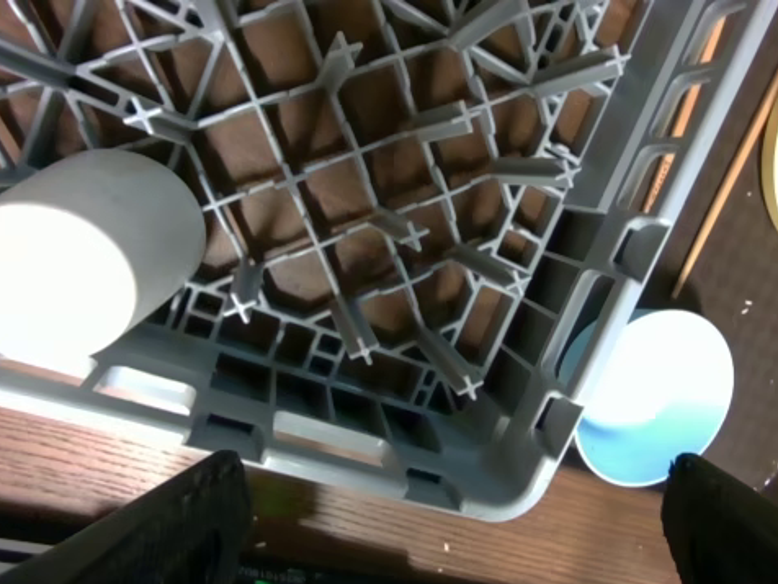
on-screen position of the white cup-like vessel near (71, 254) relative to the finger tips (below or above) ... above
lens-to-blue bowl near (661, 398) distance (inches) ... 15.0
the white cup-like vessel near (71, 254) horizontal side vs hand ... left
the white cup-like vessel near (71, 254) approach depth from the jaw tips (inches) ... 3.6
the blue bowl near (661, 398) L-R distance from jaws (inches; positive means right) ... 6.0
